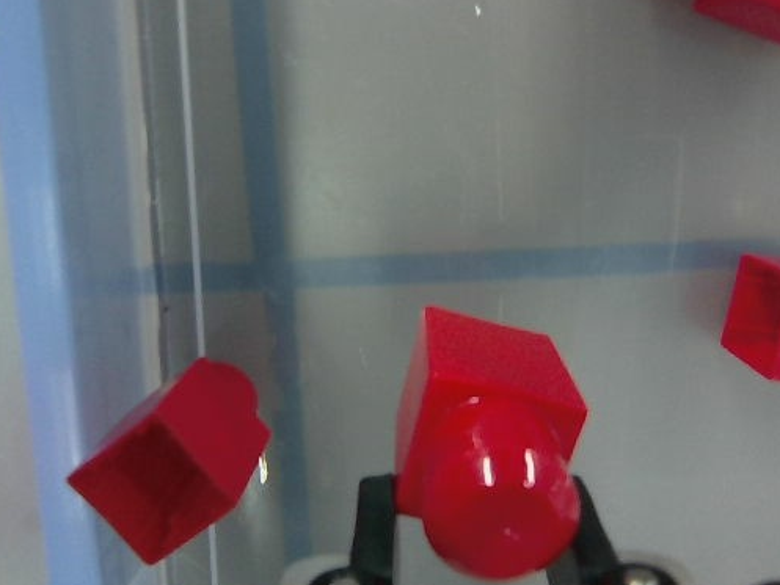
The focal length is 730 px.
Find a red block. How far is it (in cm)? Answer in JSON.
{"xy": [170, 469], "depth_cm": 19.0}
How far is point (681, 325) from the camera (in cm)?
23.5
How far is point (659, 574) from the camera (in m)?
0.114
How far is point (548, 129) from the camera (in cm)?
22.0
